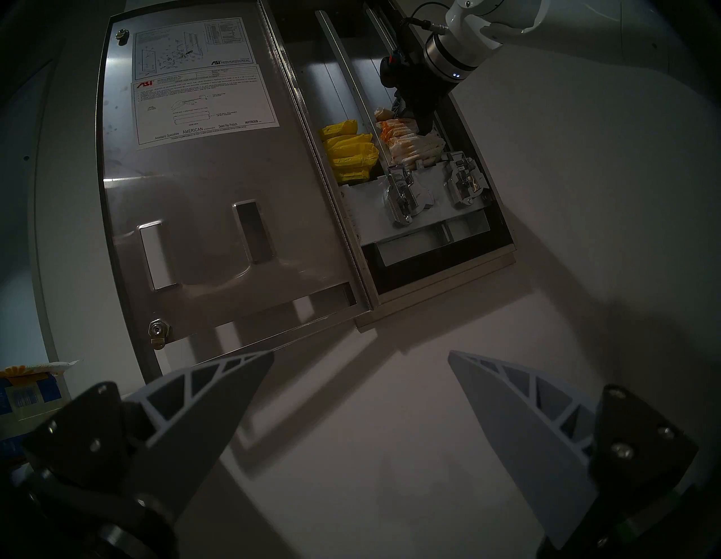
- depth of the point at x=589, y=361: 0.541 meters.
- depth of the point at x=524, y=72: 0.612 meters.
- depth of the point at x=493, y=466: 0.455 meters.
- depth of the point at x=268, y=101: 0.405 meters.
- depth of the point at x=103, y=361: 0.350 meters.
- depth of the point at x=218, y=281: 0.336 meters.
